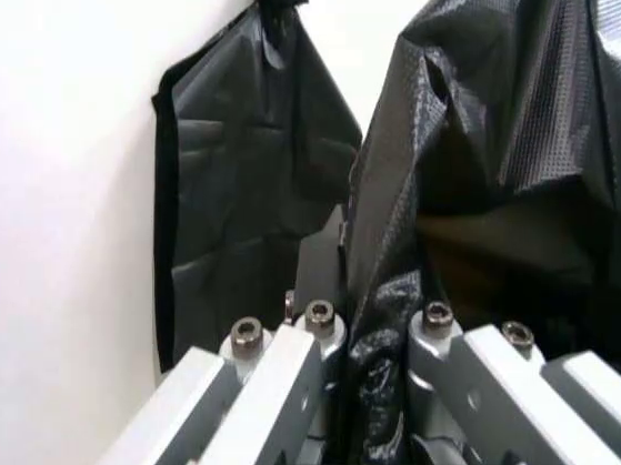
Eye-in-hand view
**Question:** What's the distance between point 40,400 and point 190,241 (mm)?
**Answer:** Looks like 195 millimeters.

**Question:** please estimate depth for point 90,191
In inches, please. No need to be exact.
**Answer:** 15 inches or so.

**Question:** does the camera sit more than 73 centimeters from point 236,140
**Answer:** no

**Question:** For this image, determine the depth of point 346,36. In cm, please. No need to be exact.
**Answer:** Roughly 59 centimeters.

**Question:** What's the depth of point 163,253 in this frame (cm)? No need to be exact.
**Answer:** The depth is 43 centimeters.

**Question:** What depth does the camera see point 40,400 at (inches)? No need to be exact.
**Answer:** Looks like 15 inches.

